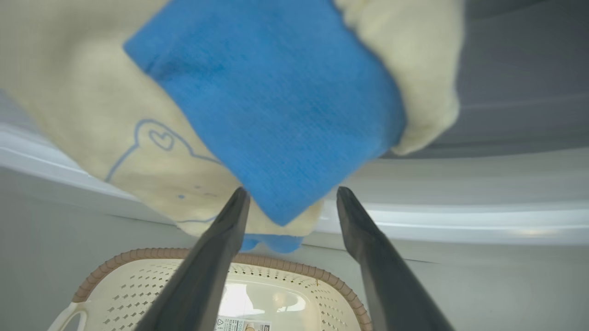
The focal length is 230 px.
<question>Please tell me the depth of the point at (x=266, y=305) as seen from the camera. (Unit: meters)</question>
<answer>approx. 0.306 m</answer>
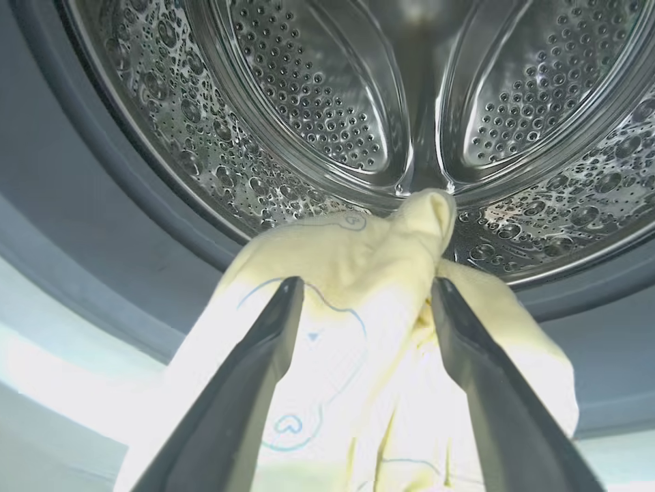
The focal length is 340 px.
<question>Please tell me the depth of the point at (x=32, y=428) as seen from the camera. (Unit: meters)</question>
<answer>approx. 0.176 m</answer>
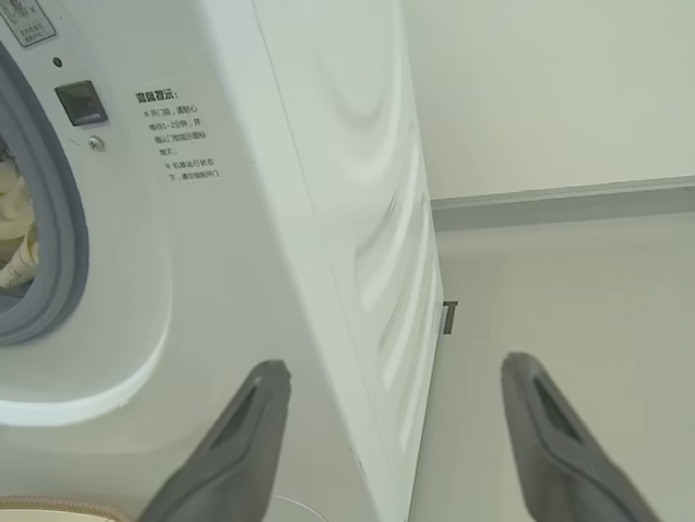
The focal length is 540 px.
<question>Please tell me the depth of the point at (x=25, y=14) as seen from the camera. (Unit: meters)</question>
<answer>approx. 0.274 m</answer>
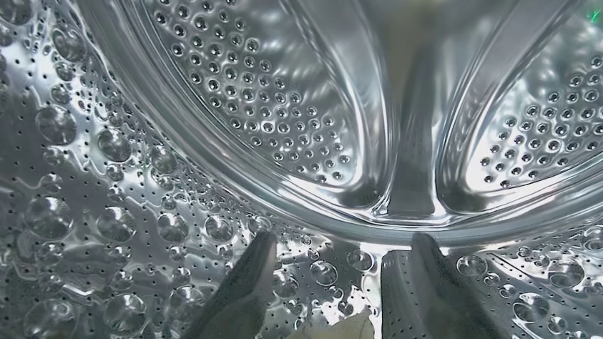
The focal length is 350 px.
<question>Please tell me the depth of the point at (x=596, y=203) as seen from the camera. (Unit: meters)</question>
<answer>approx. 0.247 m</answer>
